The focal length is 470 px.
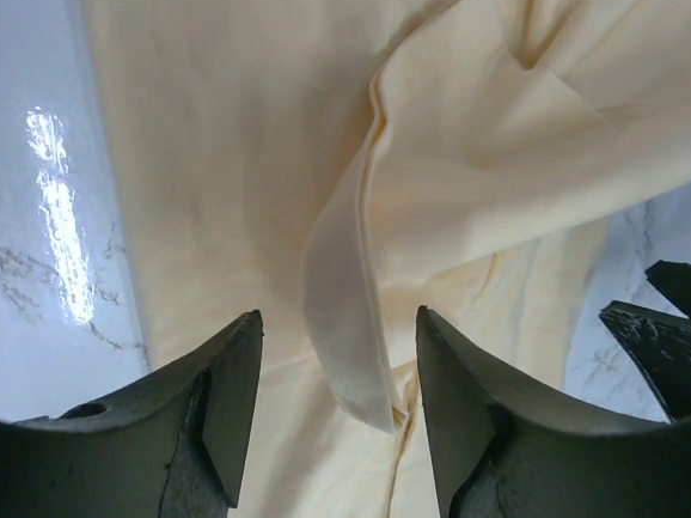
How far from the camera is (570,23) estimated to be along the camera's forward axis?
17.8cm

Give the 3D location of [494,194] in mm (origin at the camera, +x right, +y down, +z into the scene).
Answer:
(53, -23, 168)

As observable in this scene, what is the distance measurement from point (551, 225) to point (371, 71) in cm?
8.8

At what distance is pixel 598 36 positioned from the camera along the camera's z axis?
0.18 meters

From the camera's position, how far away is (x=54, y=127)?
0.15m

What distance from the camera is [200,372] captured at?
0.09 meters

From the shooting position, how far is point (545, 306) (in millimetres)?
266

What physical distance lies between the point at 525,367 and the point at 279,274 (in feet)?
0.56

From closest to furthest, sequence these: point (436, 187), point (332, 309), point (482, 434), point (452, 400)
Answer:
point (482, 434)
point (452, 400)
point (332, 309)
point (436, 187)

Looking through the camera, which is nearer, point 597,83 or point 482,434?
point 482,434

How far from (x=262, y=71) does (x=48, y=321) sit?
0.405 ft

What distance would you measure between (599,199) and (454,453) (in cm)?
11.6

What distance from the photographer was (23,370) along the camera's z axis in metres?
0.18

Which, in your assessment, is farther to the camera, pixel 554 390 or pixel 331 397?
pixel 331 397

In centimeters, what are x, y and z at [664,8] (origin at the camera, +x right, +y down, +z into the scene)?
(13.8, -10.9, 20.3)

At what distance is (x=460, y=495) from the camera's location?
0.309 ft

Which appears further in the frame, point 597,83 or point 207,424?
point 597,83

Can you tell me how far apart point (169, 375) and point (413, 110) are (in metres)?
0.14

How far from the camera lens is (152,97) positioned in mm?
155

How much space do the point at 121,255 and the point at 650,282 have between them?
0.29 meters

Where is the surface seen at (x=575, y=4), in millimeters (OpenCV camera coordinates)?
(87, -97, 177)

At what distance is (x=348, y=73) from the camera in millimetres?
175

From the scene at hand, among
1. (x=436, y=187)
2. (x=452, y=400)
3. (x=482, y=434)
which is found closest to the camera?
(x=482, y=434)
